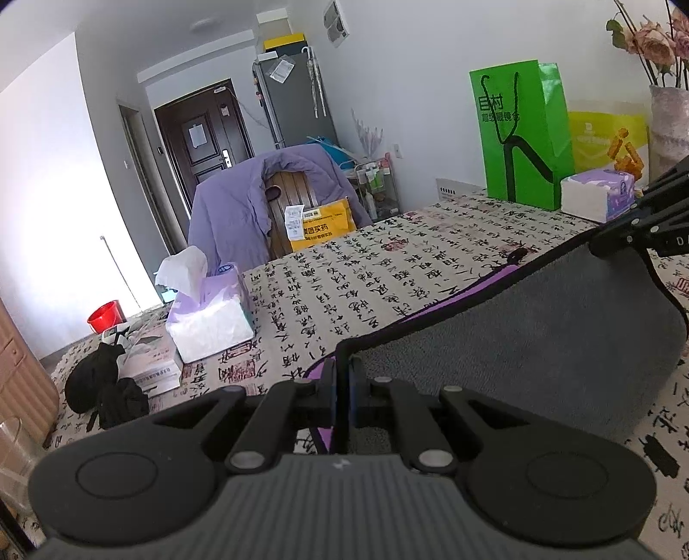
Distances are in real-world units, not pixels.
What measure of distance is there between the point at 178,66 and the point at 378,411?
4921mm

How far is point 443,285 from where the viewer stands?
0.378 meters

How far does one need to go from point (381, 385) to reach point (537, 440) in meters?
0.054

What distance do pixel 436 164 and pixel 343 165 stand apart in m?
1.035

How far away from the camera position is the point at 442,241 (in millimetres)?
487

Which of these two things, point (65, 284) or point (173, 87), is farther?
point (173, 87)

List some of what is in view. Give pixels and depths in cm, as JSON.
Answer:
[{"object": "table", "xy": [345, 276], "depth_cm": 46.8}, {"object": "chair", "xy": [276, 203], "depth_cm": 98.9}]

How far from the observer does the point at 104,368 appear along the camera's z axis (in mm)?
309

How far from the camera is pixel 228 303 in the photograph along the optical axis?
1.172 feet

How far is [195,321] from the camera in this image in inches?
13.79

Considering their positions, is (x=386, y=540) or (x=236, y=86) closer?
(x=386, y=540)

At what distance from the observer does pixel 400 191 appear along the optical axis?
2.044 metres

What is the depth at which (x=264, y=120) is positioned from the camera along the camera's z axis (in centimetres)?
411.4

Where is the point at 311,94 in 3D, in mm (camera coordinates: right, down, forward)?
(-283, -1815, 2639)

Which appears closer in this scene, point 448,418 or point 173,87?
point 448,418

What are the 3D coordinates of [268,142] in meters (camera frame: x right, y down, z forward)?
(-1.067, -2.099, 4.266)

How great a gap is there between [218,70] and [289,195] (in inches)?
163.52

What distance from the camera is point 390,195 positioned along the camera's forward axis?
2.111m
